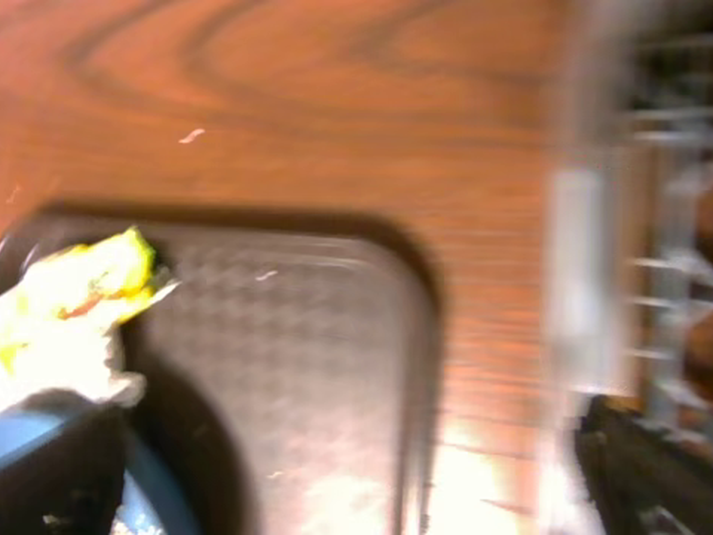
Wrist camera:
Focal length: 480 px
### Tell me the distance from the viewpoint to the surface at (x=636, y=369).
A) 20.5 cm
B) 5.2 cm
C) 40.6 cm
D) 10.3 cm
A

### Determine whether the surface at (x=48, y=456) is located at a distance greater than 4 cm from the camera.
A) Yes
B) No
A

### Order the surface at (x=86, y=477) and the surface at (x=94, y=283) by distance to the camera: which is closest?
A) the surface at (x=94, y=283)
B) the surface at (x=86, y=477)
B

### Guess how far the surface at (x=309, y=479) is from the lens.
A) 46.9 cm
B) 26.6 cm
B

